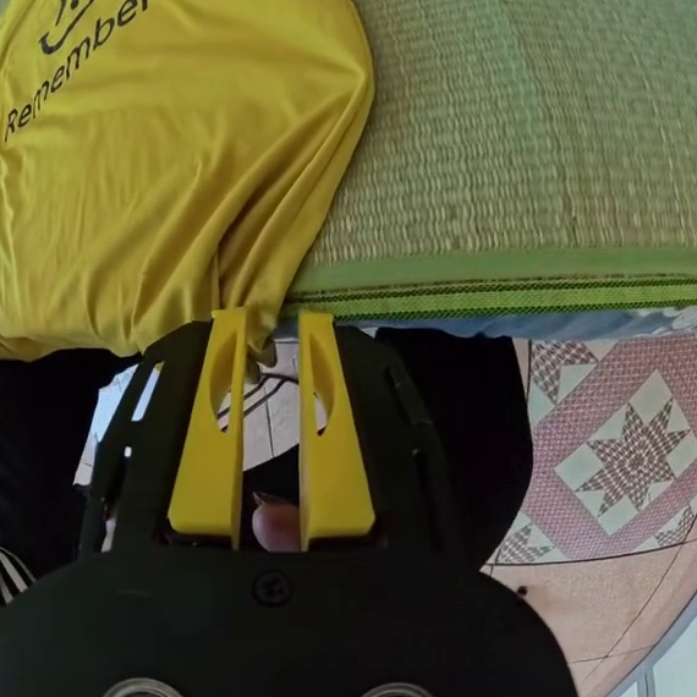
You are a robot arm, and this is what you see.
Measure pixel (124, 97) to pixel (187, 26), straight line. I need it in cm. About 8.8 centimeters
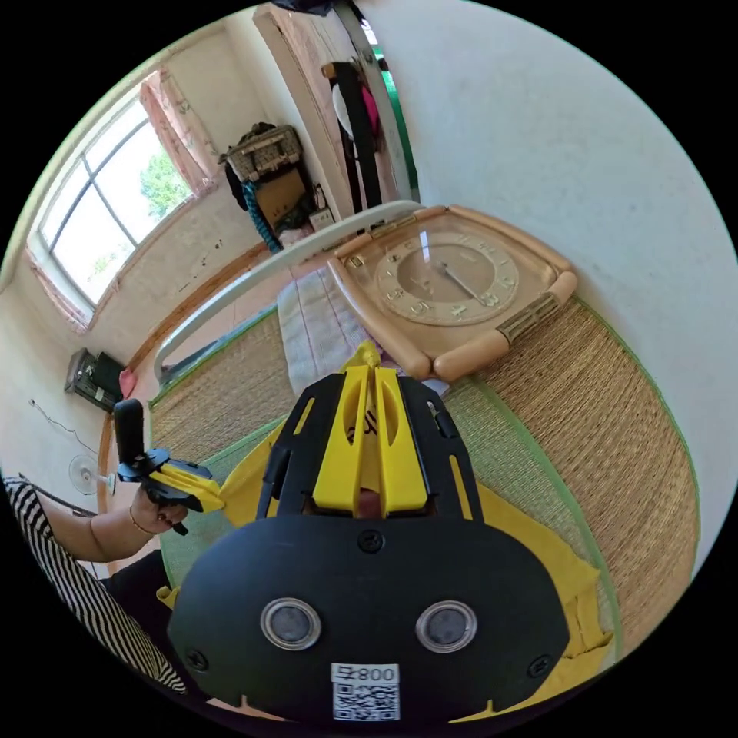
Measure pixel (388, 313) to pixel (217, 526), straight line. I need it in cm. About 56.1 centimeters
